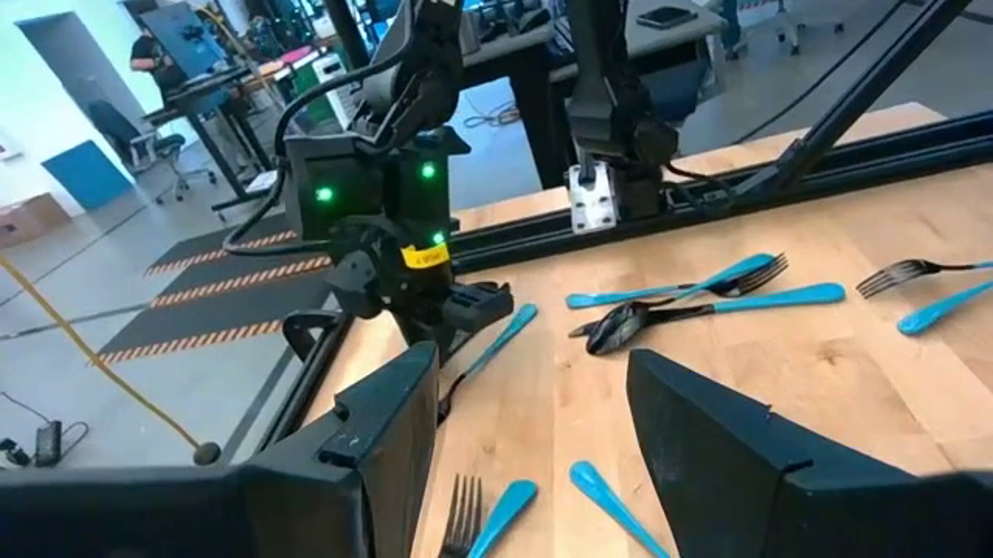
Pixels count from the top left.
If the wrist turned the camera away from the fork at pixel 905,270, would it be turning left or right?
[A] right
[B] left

B

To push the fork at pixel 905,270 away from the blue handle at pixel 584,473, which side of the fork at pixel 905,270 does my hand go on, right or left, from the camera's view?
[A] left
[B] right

A

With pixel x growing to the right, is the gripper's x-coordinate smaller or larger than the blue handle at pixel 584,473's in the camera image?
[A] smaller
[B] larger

A

